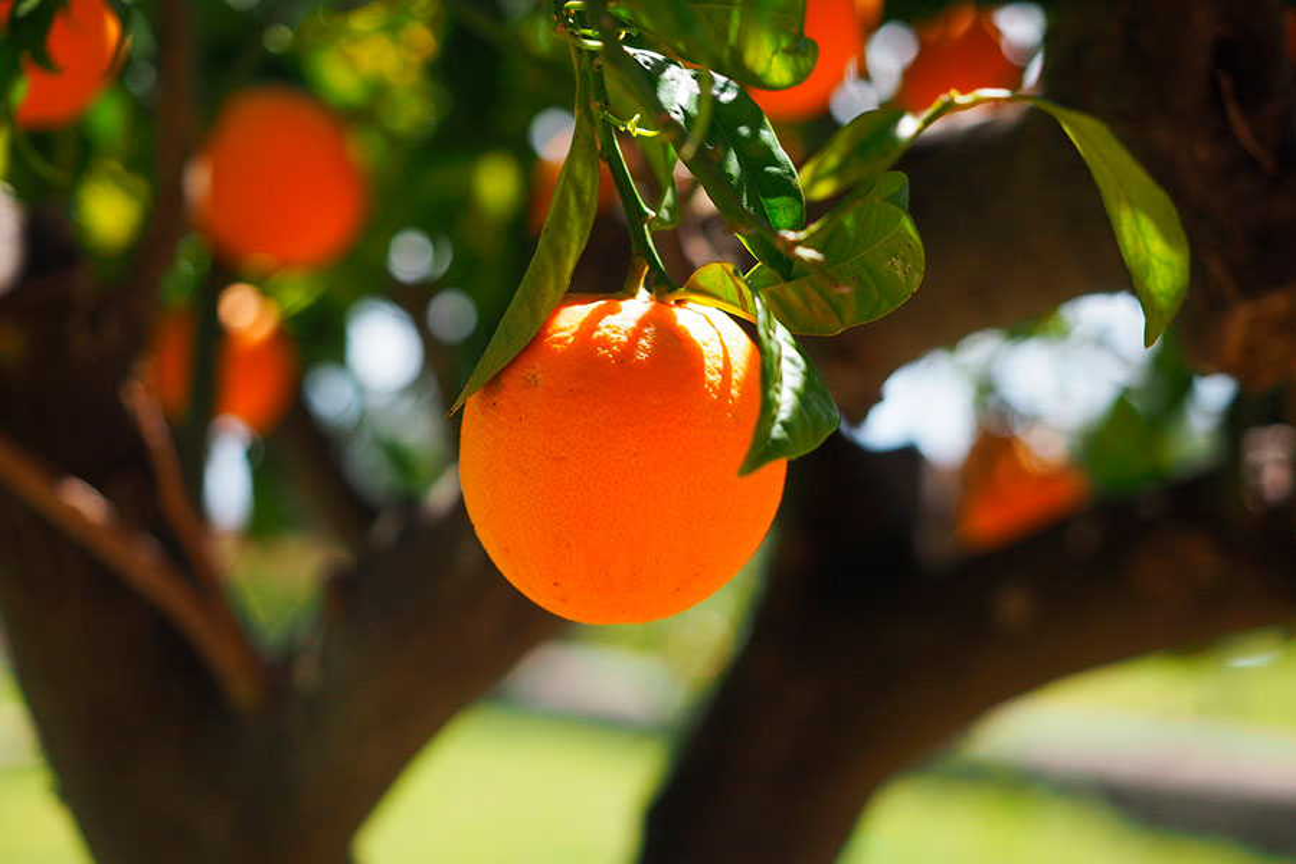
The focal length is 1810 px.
the blurred orange in background located at (278, 182) width (inches): 3
the orange fruit located at (621, 460) span across (inches): 3
length (the green leaf located at (547, 251)) (inches): 3
line length the blurred orange in background located at (278, 182) to the green leaf located at (547, 251) (inches): 19
the orange fruit located at (621, 460) depth (from camera) (inches): 15
